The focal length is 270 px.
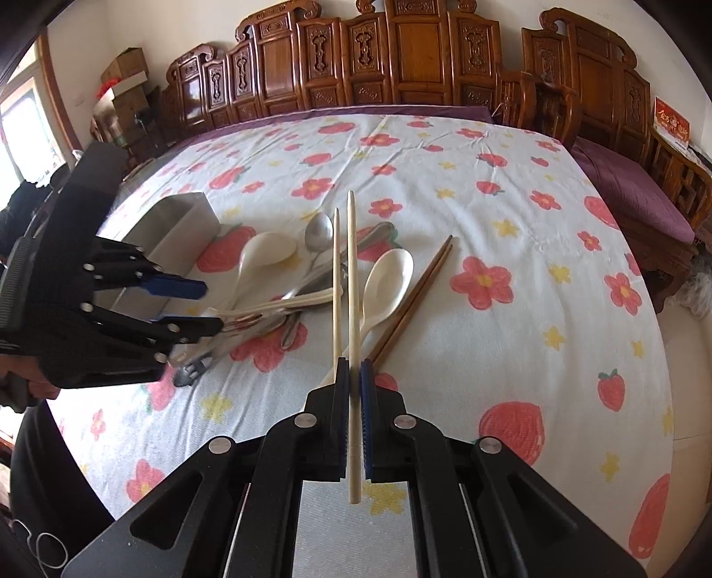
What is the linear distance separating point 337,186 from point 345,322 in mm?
206

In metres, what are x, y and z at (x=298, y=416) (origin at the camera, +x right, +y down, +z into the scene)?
(-0.018, 0.037, 0.081)

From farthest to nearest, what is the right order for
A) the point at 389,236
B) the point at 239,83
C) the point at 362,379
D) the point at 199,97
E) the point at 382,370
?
the point at 199,97 → the point at 239,83 → the point at 389,236 → the point at 382,370 → the point at 362,379

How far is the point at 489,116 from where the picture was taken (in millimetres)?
762

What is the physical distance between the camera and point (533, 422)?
0.138 metres

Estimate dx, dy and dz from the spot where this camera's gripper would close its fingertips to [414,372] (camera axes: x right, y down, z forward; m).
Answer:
(0.039, 0.012, 0.046)

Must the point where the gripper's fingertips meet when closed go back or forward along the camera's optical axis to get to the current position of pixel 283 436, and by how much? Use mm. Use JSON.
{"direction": "back", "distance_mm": 58}

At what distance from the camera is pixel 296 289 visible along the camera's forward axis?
0.762 ft

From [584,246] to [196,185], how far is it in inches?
24.87

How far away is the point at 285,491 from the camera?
0.172 ft

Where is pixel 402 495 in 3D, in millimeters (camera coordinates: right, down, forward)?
(28, 113, 128)

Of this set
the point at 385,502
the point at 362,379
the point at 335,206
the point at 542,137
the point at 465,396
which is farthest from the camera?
the point at 542,137

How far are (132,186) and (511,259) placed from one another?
3.377 feet

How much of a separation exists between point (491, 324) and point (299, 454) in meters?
0.169

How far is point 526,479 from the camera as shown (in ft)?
0.154

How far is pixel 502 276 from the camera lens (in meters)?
0.211

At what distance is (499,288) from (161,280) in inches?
10.61

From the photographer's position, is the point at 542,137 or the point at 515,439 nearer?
the point at 515,439

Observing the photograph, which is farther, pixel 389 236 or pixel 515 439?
pixel 389 236

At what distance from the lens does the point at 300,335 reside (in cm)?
20.5

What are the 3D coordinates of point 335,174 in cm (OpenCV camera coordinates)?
(-2.7, -17.5, 35.4)

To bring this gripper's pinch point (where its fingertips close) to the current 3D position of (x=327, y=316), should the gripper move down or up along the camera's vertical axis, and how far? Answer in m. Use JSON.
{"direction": "up", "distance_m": 0.024}

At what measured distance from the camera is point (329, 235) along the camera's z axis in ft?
0.859

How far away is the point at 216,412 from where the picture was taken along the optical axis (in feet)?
0.569

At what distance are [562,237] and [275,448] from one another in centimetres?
31.8

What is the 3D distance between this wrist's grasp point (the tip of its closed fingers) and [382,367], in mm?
56

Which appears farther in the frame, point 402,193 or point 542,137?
point 542,137
